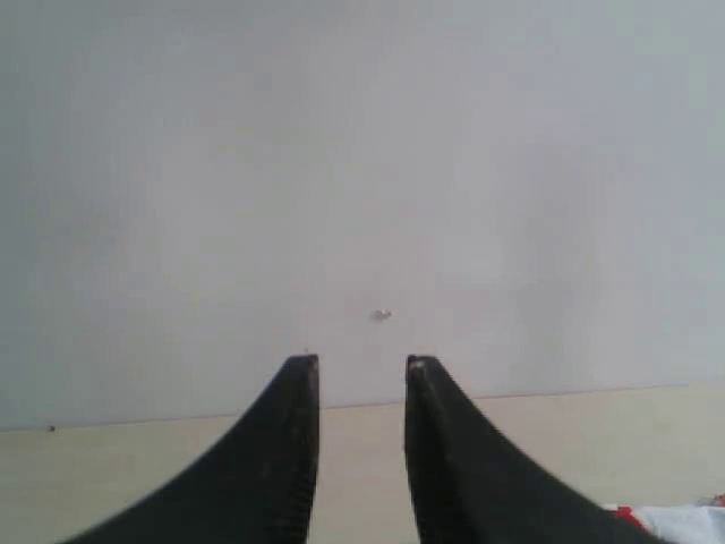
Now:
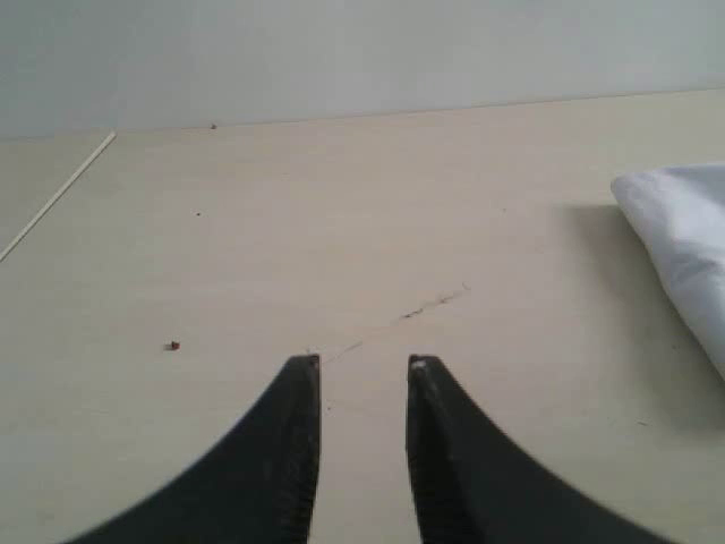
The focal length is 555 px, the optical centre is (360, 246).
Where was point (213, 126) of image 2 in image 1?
[51, 427]
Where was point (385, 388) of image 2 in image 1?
out of view
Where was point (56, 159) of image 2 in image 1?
out of view
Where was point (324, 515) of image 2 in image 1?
out of view
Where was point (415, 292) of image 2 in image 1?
out of view
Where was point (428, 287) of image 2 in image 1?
out of view
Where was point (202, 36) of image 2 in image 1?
[52, 348]
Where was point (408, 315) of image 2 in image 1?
out of view
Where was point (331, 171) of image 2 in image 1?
hidden
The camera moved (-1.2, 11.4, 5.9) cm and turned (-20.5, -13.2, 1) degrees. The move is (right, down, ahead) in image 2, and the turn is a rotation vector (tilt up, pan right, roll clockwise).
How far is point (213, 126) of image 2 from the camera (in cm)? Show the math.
Same point in image 1: (51, 427)
Lens distortion: small
With the camera's turn undone = (51, 427) rotated by (20.5, 13.2, -1) degrees = (214, 219)
Parallax in y = 219 - 126 = 93 px
Pixels from centre = 219 - 246 = -27 px
Depth = (focal length · move down - pixels from centre · move ahead) / parallax = (555 · 11.4 - (-27) · 5.9) / 93 = (6327 - (-159.3)) / 93 = 6486.3 / 93 = 69.7 cm
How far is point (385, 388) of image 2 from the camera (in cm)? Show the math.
Same point in image 1: out of view, so can't triangulate
Depth by eye ≈ 33.5 cm
